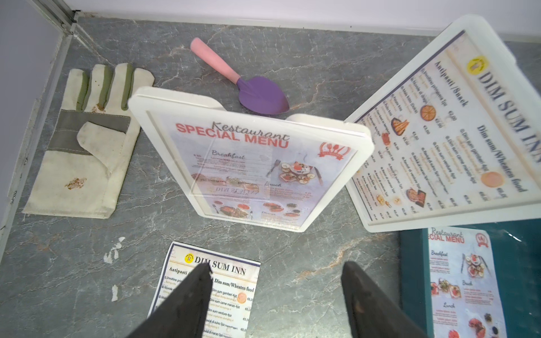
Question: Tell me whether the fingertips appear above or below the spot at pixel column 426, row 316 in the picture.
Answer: above

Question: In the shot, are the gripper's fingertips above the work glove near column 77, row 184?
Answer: no

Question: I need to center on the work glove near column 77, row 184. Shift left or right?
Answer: left

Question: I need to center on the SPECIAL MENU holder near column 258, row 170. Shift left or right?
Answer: left

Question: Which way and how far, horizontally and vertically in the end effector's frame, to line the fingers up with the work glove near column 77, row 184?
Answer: left 12.3 inches, down 2.9 inches

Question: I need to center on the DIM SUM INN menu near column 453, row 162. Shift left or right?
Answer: right

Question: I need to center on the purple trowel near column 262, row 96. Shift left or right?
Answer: left

